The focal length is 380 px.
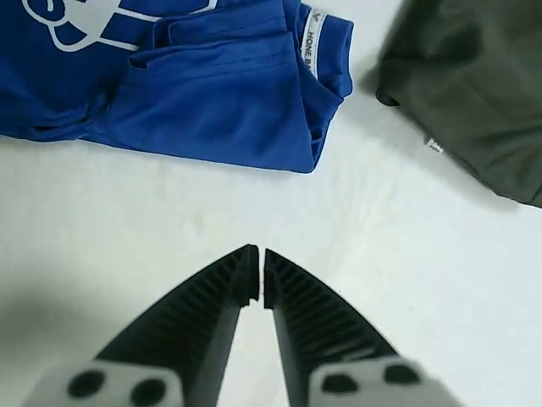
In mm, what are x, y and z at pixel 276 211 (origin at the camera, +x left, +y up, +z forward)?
(3, -5, 260)

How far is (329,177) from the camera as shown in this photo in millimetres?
264

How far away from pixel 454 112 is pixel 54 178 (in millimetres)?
256

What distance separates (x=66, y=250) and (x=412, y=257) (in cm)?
23.4

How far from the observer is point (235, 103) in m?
0.235

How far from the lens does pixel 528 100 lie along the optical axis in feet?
0.840

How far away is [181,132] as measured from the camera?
235mm

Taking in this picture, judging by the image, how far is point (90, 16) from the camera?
229 mm

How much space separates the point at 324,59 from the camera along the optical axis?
9.26 inches

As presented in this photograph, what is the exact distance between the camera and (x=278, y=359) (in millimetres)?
269

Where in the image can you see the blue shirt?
(196, 94)

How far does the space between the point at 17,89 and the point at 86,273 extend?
11.8cm

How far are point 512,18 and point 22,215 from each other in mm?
343

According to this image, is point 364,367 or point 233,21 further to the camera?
point 233,21

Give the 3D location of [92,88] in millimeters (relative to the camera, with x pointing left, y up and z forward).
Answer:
(112, 69, 230)

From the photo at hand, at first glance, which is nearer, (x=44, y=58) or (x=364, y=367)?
(x=364, y=367)

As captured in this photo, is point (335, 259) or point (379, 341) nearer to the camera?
point (379, 341)

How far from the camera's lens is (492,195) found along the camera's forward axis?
0.283 metres
